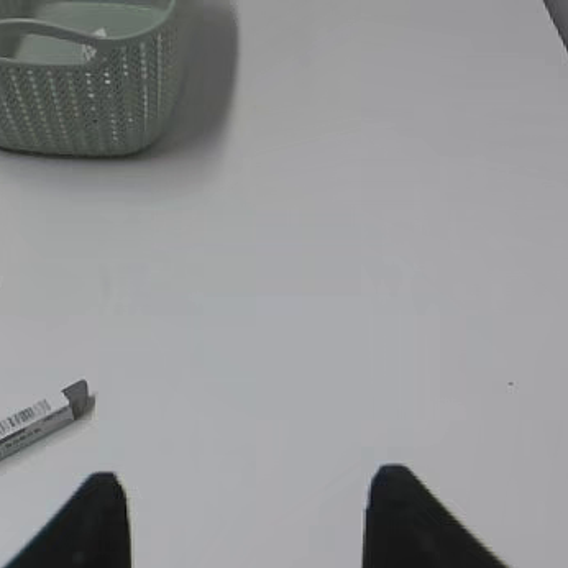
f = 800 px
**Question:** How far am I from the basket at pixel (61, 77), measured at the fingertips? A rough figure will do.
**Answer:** 39 cm.

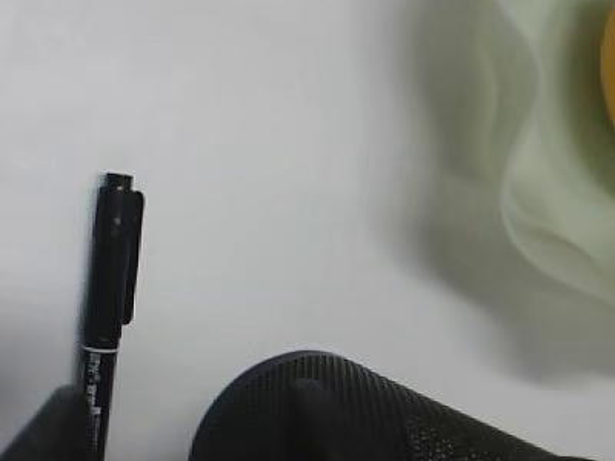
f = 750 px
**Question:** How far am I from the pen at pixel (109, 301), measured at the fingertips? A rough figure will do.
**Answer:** 9 cm.

